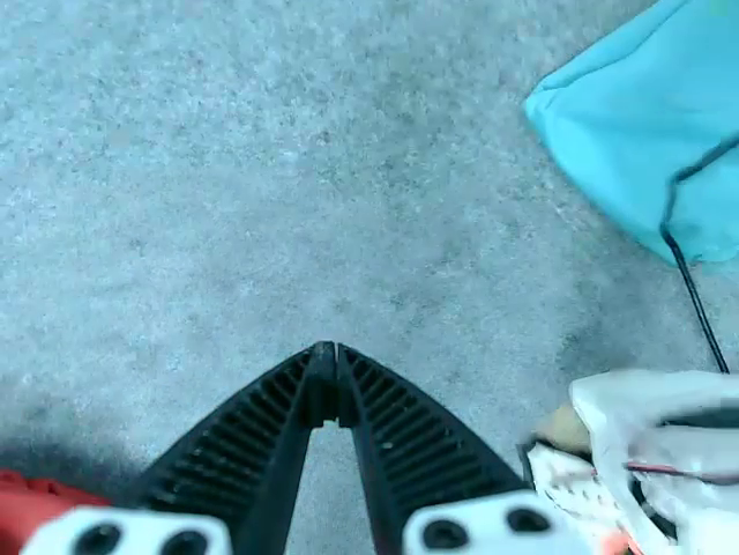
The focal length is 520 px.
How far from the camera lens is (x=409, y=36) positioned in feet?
1.132

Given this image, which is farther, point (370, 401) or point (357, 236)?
point (357, 236)

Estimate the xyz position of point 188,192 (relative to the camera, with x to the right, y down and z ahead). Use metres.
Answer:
(-0.104, -0.050, 0.331)

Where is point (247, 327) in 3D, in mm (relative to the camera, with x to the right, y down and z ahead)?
(-64, 34, 318)

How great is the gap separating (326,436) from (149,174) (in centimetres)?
19.6

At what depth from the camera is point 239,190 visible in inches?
13.02

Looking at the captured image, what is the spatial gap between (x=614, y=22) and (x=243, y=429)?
1.214 ft

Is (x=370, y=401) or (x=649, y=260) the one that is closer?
(x=370, y=401)

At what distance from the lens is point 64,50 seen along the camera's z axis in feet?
1.136

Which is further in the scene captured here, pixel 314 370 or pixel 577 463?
pixel 577 463

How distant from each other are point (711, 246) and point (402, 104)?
0.201 metres

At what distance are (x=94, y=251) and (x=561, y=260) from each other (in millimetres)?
288

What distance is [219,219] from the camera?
1.076ft

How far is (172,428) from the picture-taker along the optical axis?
31.2 centimetres

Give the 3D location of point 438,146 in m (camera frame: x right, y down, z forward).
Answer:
(0.054, -0.079, 0.334)

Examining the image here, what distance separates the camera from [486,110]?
33.8cm

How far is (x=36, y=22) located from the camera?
34.8 centimetres

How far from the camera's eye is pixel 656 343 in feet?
1.034

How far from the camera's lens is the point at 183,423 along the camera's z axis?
0.312 metres

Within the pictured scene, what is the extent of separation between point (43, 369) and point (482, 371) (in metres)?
0.264

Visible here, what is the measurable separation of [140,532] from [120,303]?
277 mm
